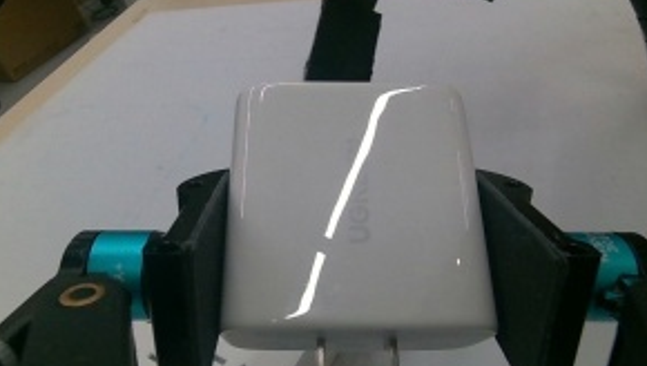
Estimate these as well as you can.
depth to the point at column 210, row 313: 82 millimeters
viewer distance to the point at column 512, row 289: 85 millimeters
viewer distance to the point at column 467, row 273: 90 millimeters
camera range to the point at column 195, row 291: 75 millimeters
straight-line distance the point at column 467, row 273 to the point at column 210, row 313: 47 millimeters
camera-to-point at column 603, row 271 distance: 79 millimeters
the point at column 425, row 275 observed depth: 89 millimeters
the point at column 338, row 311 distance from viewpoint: 86 millimeters
